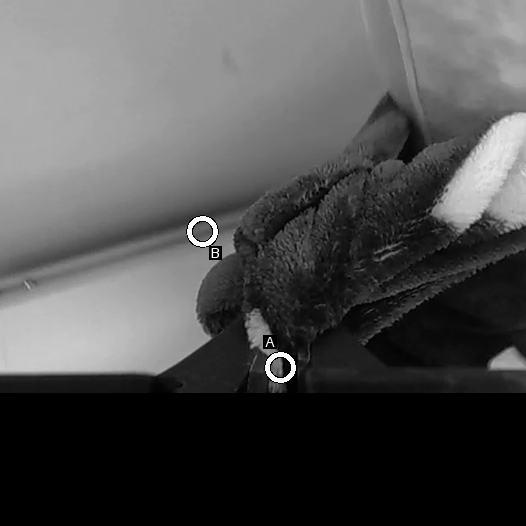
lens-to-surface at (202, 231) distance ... 53.8 centimetres
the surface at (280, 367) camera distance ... 9.0 centimetres
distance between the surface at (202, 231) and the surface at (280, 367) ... 45.4 centimetres
